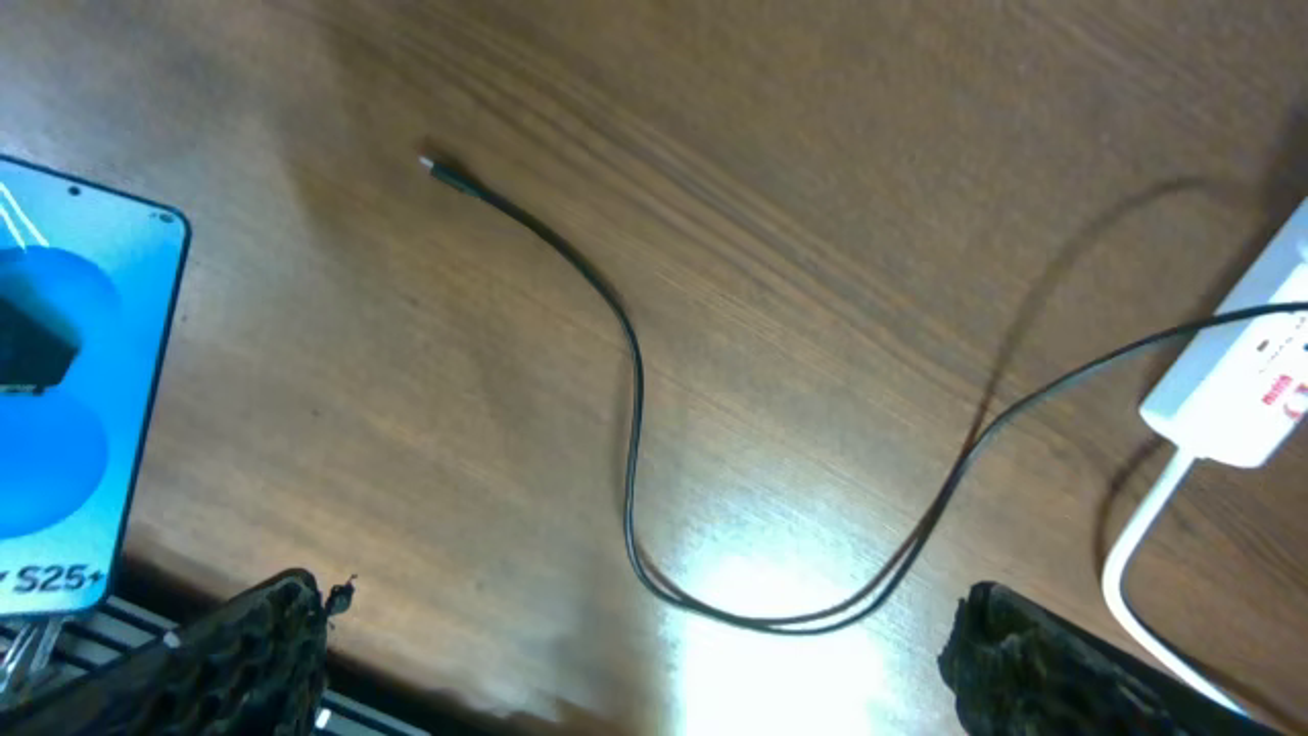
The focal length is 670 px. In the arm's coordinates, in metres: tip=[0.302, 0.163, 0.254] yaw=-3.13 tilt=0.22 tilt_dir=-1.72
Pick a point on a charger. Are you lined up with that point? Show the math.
Charger: pixel (1223, 405)
Where the gripper would land: (632, 330)
Offset right in the image ~ 0.307 m
Offset up in the image ~ -0.035 m
Image right, in the arm's axes = (cos(yaw), sin(yaw)) = (cos(-3.13), sin(-3.13)) = (-1.000, -0.012)
Image up, in the arm's axes = (-sin(yaw), cos(yaw)) = (0.012, -1.000)
Move = offset right * image right + offset up * image up = 0.307 * (-1.000, -0.012) + (-0.035) * (0.012, -1.000) = (-0.307, 0.031) m
Target = tip + move = (0.302, 0.163) + (-0.307, 0.031) = (-0.005, 0.194) m
Distance to move = sqrt((-0.307)**2 + 0.031**2) = 0.309 m
Lined up (within 0.02 m)? 0.309 >= 0.02, so no
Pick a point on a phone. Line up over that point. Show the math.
Phone: pixel (92, 242)
Where the gripper would land: (632, 330)
Offset right in the image ~ -0.201 m
Offset up in the image ~ 0.047 m
Image right, in the arm's axes = (cos(yaw), sin(yaw)) = (cos(-3.13), sin(-3.13)) = (-1.000, -0.012)
Image up, in the arm's axes = (-sin(yaw), cos(yaw)) = (0.012, -1.000)
Move = offset right * image right + offset up * image up = -0.201 * (-1.000, -0.012) + 0.047 * (0.012, -1.000) = (0.202, -0.045) m
Target = tip + move = (0.302, 0.163) + (0.202, -0.045) = (0.504, 0.118) m
Distance to move = sqrt(0.202**2 + (-0.045)**2) = 0.207 m
Lined up before moving (within 0.02 m)? 0.207 >= 0.02, so no
